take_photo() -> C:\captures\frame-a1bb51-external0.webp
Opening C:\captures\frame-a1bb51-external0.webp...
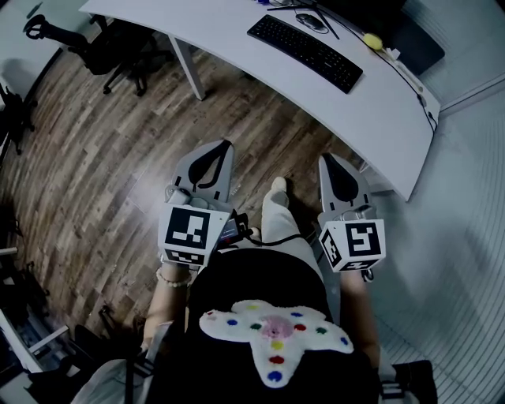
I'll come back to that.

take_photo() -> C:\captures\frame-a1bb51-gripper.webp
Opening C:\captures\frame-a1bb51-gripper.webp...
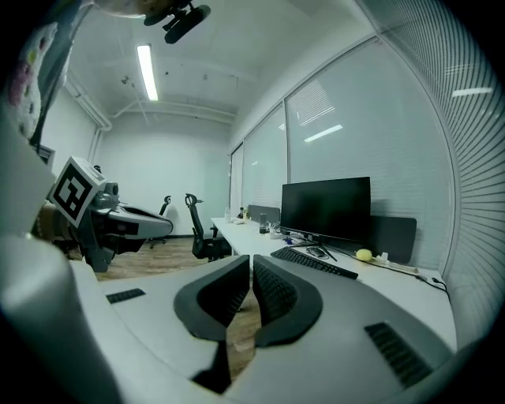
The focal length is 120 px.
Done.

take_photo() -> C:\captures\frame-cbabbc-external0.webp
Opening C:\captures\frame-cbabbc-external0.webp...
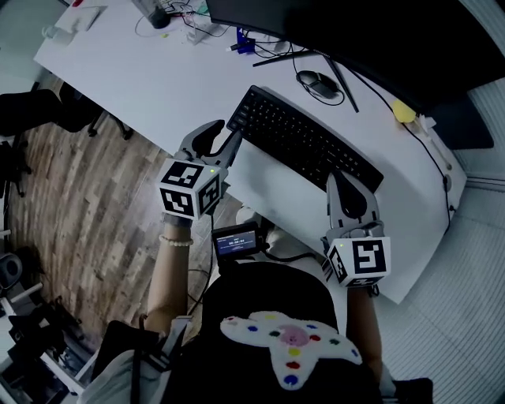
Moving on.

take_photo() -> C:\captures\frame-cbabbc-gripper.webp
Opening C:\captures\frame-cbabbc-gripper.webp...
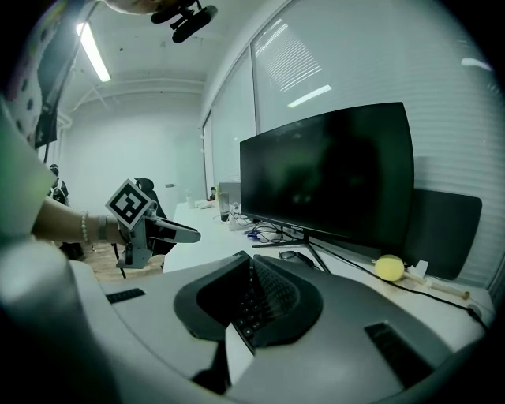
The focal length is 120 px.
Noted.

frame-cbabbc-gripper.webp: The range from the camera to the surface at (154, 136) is 7 ft.
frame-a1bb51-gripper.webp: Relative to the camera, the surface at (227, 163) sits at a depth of 11 ft.
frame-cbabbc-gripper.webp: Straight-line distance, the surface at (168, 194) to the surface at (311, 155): 10 ft.
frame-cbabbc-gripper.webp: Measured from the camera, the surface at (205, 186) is 9 ft away.
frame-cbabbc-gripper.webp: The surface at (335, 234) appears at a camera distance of 1 ft.
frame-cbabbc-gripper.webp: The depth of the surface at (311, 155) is 1 ft.
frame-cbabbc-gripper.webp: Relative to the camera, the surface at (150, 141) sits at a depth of 7 ft.
